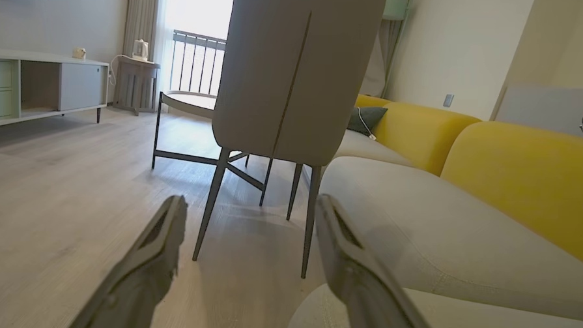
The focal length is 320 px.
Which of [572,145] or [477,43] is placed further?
[477,43]

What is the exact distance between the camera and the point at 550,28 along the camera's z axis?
6.702ft

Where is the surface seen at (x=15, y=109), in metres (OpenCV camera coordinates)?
(-1.617, -0.316, 1.661)

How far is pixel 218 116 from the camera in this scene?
3.223 ft

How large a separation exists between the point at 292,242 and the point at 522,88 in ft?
5.418

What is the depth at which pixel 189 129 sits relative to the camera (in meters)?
3.220

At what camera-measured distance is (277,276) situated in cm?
111.9

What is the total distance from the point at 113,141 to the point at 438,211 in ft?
7.166

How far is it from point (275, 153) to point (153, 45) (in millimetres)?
3468

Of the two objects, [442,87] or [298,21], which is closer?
[298,21]

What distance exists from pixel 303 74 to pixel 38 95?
2.139 meters

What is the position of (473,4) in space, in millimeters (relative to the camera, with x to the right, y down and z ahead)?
(1411, -1246, 2623)

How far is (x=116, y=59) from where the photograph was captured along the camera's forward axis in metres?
3.353

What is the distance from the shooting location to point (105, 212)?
1257 millimetres

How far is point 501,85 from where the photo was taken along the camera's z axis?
2140mm

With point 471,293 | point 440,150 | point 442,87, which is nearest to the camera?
point 471,293

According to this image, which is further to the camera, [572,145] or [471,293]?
[572,145]

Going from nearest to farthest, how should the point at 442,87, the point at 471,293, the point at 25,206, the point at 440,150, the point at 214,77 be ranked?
the point at 471,293, the point at 25,206, the point at 440,150, the point at 442,87, the point at 214,77

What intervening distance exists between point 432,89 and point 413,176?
1884 mm

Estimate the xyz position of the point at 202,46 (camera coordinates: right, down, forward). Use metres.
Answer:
(-1.140, -1.505, 3.946)

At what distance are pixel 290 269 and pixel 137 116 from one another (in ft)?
9.486

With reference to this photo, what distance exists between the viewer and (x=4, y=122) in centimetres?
159.3

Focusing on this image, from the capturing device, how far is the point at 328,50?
0.868m
